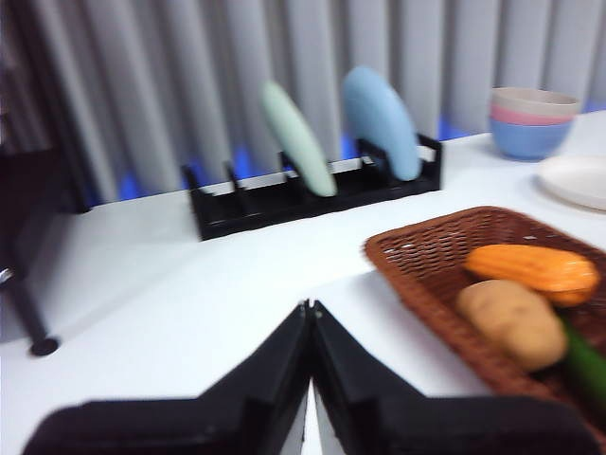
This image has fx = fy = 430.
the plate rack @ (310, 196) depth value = 64.5 cm
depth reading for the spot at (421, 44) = 86.7 cm
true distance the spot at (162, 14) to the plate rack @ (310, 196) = 38.7 cm
